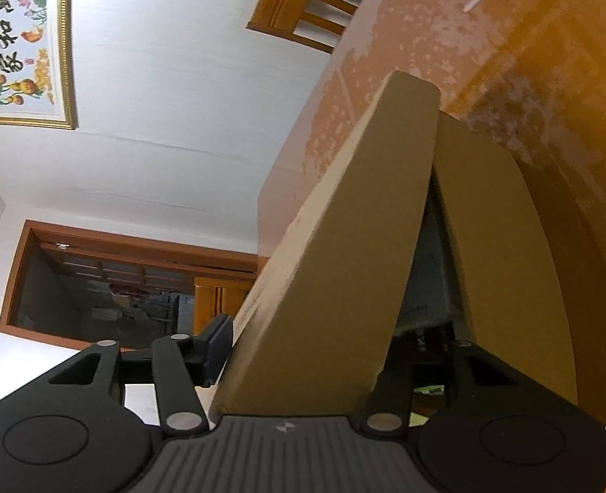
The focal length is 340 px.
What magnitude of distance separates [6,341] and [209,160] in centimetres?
179.8

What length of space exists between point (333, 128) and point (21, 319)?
8.569ft

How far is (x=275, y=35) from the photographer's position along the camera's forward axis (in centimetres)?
98.5

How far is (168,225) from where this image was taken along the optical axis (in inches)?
84.11

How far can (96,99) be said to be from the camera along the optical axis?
1.196 metres

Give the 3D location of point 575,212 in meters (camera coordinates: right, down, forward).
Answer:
(0.180, -0.022, 0.170)

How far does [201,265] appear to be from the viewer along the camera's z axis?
2.353 meters

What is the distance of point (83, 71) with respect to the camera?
3.465 feet

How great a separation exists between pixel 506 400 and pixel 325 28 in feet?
3.903

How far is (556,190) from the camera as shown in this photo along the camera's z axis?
0.186 m

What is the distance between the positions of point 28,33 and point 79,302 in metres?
2.957

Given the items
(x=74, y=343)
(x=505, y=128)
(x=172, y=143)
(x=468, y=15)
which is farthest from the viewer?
(x=74, y=343)

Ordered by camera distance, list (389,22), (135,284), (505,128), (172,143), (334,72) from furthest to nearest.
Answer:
(135,284) → (172,143) → (334,72) → (389,22) → (505,128)

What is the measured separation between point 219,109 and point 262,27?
18.70 inches

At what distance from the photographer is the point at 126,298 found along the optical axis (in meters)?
3.039

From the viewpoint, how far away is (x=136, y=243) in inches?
81.50

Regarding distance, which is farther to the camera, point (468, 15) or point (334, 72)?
point (334, 72)

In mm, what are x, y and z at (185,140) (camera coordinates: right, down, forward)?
(-553, -506, 1491)

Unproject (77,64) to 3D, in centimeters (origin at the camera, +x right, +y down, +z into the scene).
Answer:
(-91.8, -75.3, 102.2)

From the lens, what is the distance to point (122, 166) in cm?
161.2

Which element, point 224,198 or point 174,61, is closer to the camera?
point 174,61

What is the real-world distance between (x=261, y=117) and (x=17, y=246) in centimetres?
198.5

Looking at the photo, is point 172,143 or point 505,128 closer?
point 505,128
